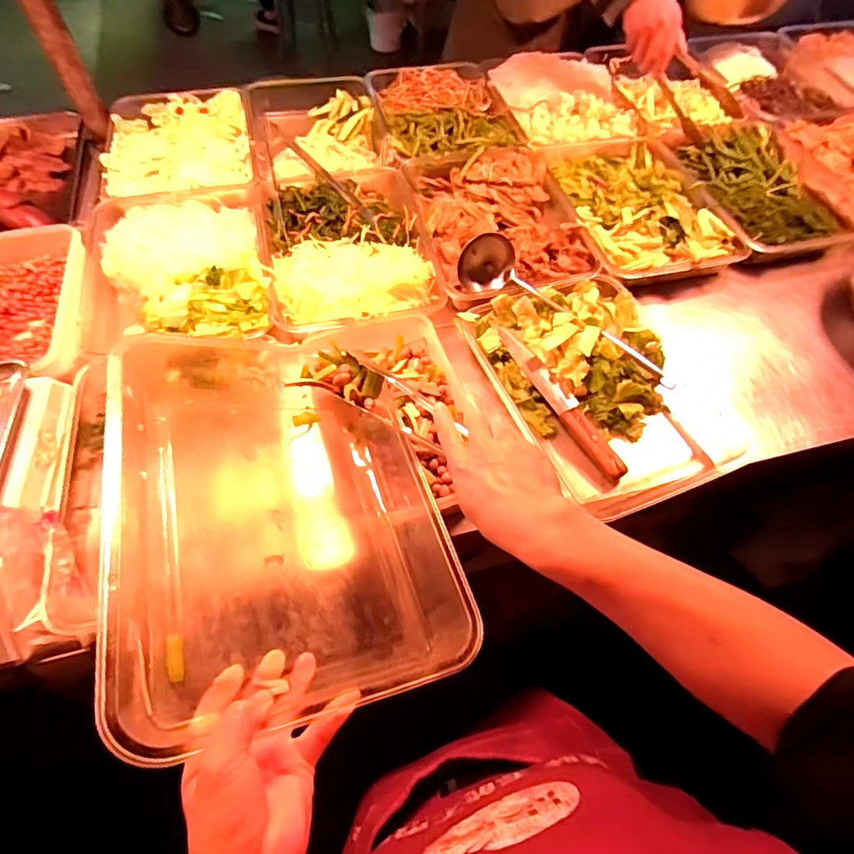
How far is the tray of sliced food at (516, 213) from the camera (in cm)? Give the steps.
Opposite edges: (489, 146), (538, 286)
True size ~ 24.8 cm
Size in the image = sqrt((538 - 489)**2 + (286 - 146)**2) = 148 px
Focal length ~ 510 px
Depth = focal length * true size / size in the image = 510 * 24.8 / 148 = 85.5 cm
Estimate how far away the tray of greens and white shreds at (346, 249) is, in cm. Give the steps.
Opposite edges: (266, 265), (423, 231)
True size ~ 25.3 cm
Size in the image = sqrt((423 - 266)**2 + (265 - 231)**2) = 161 px
Depth = focal length * true size / size in the image = 510 * 25.3 / 161 = 80.1 cm
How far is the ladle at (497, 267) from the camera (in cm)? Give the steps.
Opposite edges: (458, 278), (675, 386)
True size ~ 33.7 cm
Size in the image = sqrt((675 - 458)**2 + (386 - 278)**2) = 242 px
Depth = focal length * true size / size in the image = 510 * 33.7 / 242 = 71.0 cm
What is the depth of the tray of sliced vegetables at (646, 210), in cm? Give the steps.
Opposite edges: (541, 151), (749, 256)
True size ~ 40.0 cm
Size in the image = sqrt((749 - 541)**2 + (256 - 151)**2) = 233 px
Depth = focal length * true size / size in the image = 510 * 40.0 / 233 = 87.6 cm
